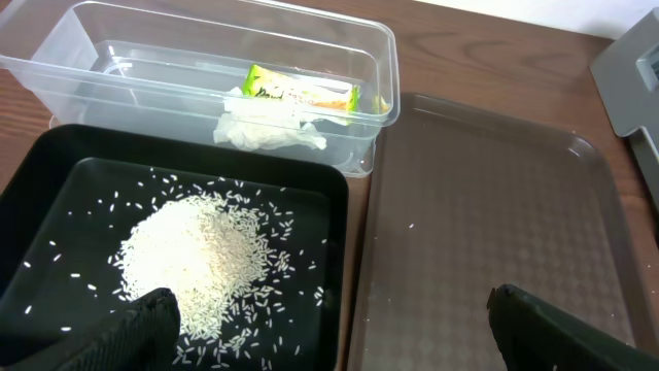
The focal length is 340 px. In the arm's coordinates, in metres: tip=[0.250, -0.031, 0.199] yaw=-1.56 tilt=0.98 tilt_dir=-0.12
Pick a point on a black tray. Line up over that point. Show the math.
Black tray: at (62, 186)
Going straight down, the gripper lands at: (281, 349)
Offset right in the picture ≈ -0.211 m
Offset up in the picture ≈ 0.129 m
Picture right, in the arm's axes = (cos(yaw), sin(yaw)) = (cos(-1.56), sin(-1.56)) = (0.011, -1.000)
Picture up, in the arm's axes = (-sin(yaw), cos(yaw)) = (1.000, 0.011)
Move = offset right × picture right + offset up × picture up = -0.211 × (0.011, -1.000) + 0.129 × (1.000, 0.011) = (0.127, 0.212) m
Target = tip + move = (0.250, -0.031) + (0.127, 0.212) = (0.377, 0.181) m
Distance to move = √(0.127² + 0.212²) = 0.247 m
Lined up before moving (within 0.02 m)? 0.247 ≥ 0.02, so no
